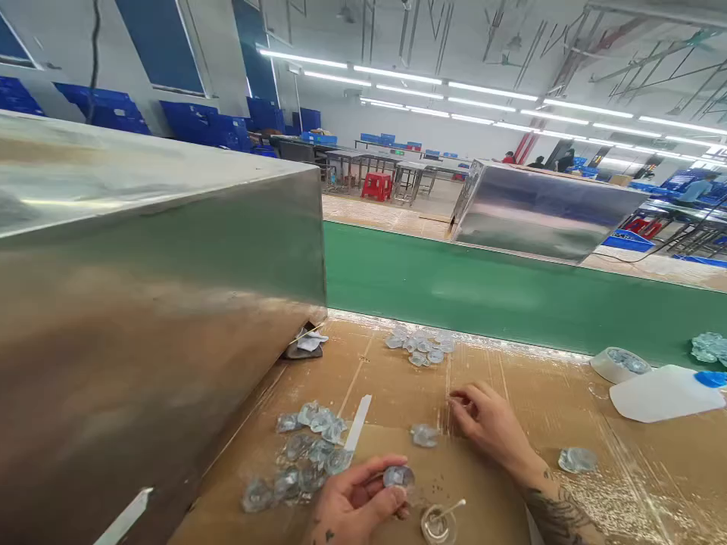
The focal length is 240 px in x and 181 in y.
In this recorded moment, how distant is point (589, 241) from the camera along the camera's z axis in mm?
876

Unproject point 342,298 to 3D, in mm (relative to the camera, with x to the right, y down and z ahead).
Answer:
(-89, 171, 1196)

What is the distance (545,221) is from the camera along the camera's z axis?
87.2 centimetres

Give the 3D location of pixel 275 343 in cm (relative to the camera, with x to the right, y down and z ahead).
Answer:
(-11.9, 13.3, 36.4)

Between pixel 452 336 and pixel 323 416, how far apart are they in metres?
0.306

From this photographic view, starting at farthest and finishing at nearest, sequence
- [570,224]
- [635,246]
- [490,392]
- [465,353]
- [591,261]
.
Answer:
[635,246] → [591,261] → [570,224] → [465,353] → [490,392]

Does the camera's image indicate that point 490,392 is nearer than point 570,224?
Yes

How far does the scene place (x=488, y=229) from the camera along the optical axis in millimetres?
988

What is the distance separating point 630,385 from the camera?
13.84 inches

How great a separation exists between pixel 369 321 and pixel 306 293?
8.01 inches

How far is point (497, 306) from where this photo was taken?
40.49 inches

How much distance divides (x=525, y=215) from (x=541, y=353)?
0.765 meters

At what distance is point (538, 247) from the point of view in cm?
93.9

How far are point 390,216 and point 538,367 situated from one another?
1022 millimetres

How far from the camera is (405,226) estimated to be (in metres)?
1.089

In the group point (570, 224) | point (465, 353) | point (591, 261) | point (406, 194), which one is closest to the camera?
point (465, 353)

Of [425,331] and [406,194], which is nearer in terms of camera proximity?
[425,331]

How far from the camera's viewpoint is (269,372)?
0.445 meters

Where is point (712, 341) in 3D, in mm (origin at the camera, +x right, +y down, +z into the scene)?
(1003, 268, 500)

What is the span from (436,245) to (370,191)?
311.8cm

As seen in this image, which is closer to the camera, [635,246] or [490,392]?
[490,392]

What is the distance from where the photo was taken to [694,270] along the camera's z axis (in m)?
1.004

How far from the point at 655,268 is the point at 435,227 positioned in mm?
1213
